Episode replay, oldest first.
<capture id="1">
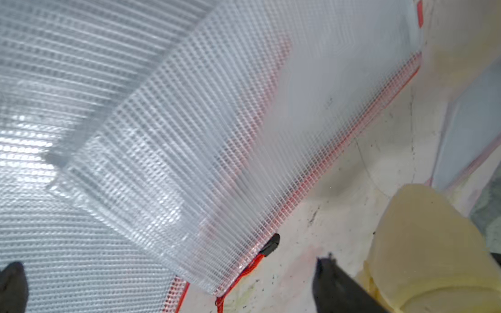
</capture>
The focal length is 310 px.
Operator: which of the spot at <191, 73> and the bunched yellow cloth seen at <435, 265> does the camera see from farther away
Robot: The bunched yellow cloth seen at <435, 265>
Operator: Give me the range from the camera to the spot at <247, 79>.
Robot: 16.5 cm
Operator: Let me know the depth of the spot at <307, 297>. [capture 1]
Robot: 38.2 cm
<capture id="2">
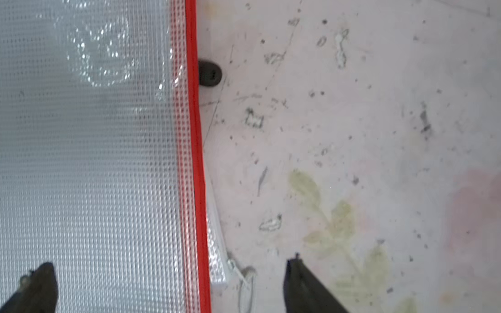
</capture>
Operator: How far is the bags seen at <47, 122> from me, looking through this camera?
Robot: 16.9 cm
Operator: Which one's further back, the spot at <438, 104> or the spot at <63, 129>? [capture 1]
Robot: The spot at <438, 104>
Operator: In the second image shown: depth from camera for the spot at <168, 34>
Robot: 17.4 cm
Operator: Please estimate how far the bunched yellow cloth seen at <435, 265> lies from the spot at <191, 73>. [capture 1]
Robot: 17.3 cm
